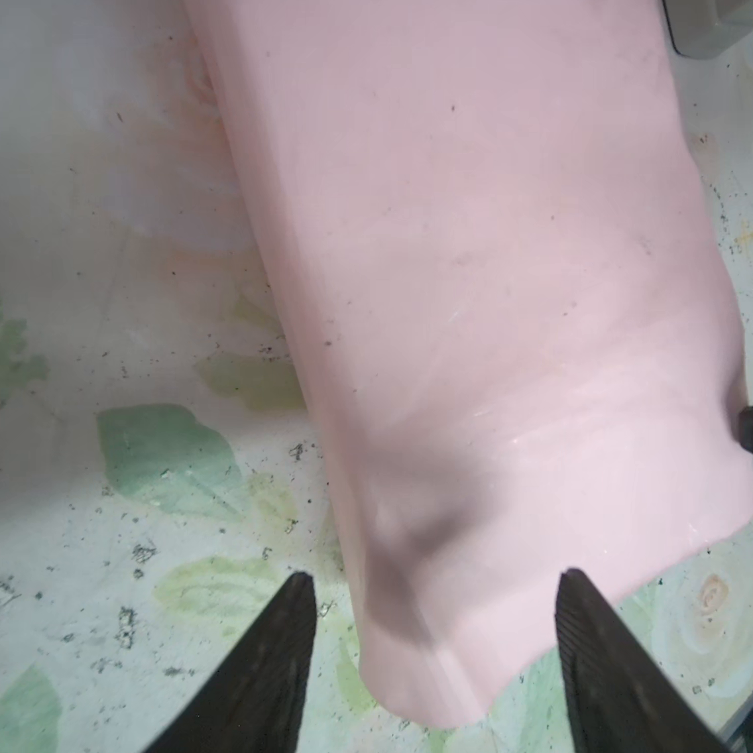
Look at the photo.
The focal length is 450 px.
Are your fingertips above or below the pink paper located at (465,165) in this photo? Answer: In the photo, the fingertips are below the pink paper located at (465,165).
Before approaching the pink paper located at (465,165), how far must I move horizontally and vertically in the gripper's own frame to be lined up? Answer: It's 8 mm right and 75 mm up in the gripper's frame.
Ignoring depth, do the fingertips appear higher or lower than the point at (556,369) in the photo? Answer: The fingertips are lower in the photo.
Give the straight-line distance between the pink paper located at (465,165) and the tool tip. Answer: Something like 97 mm.
